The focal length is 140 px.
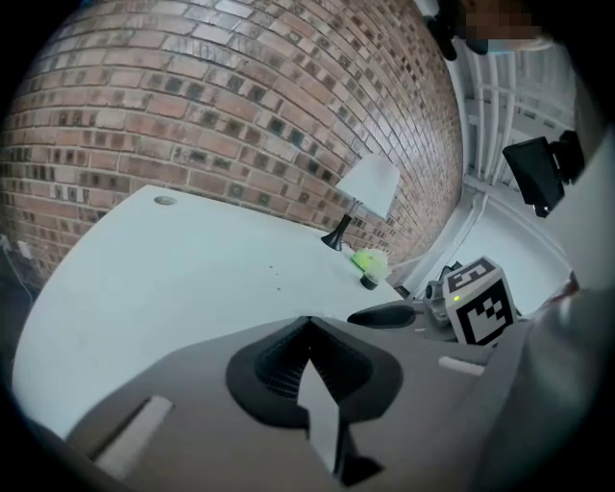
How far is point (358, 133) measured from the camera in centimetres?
49.0

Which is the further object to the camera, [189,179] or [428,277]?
[428,277]

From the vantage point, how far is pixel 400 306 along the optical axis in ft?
0.564

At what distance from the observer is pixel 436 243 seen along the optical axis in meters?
2.366

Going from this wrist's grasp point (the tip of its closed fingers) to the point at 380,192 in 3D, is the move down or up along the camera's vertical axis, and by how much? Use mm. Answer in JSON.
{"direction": "up", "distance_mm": 216}

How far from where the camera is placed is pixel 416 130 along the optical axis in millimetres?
599

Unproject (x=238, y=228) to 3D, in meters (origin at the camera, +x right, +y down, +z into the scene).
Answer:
(-0.164, -0.039, 0.338)

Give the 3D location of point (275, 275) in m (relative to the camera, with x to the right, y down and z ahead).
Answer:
(-0.055, 0.057, 0.259)

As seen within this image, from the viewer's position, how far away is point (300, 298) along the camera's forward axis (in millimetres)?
239

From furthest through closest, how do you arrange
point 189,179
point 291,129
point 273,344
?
point 291,129, point 189,179, point 273,344

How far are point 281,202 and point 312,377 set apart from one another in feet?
1.689

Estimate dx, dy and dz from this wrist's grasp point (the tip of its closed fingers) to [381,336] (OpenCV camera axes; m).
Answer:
(0.034, -0.003, -0.044)

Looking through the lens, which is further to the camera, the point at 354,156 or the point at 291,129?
the point at 354,156

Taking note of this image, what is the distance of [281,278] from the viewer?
260mm

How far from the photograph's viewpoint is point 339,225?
54.1cm

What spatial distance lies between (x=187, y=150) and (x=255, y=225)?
29.5cm

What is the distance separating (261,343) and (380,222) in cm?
103.8

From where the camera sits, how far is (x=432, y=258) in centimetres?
237.5

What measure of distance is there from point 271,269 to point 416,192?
127.0cm

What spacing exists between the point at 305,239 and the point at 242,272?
28.0 centimetres

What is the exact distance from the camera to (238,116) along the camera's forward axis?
307 millimetres

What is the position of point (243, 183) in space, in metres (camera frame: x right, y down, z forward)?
(-0.199, -0.197, 0.427)

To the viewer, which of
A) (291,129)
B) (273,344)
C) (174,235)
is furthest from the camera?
(291,129)

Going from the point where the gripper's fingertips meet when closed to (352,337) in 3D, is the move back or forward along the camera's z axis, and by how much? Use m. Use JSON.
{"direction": "back", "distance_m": 0.039}

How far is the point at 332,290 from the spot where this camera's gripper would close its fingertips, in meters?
0.203

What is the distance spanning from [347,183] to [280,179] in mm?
228

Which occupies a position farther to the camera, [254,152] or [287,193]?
[287,193]
